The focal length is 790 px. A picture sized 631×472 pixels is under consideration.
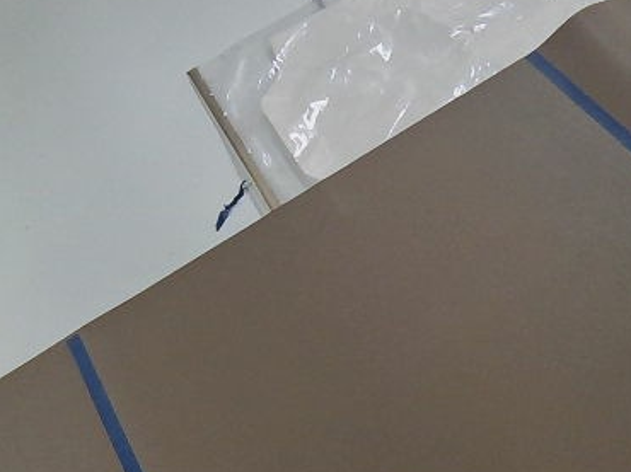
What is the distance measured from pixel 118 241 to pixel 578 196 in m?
0.42

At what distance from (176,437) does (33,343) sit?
10.09 inches

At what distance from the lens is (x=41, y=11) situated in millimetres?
967

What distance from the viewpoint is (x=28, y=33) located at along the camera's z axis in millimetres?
949

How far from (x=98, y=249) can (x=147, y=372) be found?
236 mm

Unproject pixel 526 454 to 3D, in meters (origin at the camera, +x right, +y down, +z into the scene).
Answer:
(0.123, 0.128, 0.449)

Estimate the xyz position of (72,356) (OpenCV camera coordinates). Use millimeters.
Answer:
(-170, 85, 567)

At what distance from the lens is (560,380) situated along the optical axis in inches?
18.41

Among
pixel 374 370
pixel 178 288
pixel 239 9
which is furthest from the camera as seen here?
pixel 239 9

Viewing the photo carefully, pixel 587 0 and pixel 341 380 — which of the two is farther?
pixel 587 0

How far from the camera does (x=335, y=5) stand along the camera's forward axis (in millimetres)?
853

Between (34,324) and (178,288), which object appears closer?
(178,288)

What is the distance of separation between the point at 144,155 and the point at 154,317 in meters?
0.27

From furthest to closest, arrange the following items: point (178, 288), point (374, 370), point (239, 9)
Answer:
point (239, 9), point (178, 288), point (374, 370)

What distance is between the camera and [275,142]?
76.7 cm

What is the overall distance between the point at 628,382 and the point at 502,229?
0.14m

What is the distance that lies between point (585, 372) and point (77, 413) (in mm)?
335

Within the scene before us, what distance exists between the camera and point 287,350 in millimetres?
527

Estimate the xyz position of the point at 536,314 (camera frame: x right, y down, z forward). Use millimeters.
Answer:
(141, 50, 495)

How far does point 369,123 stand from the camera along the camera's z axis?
0.75 m

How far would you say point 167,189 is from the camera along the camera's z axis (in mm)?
769

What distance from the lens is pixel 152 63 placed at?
87.2cm

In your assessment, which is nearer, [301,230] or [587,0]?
[301,230]
